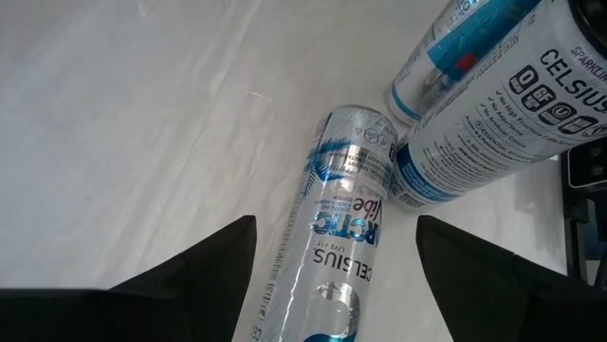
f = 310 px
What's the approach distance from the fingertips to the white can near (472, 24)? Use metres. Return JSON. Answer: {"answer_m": 0.110}
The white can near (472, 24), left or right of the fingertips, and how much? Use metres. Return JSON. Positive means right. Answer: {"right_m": 0.091}
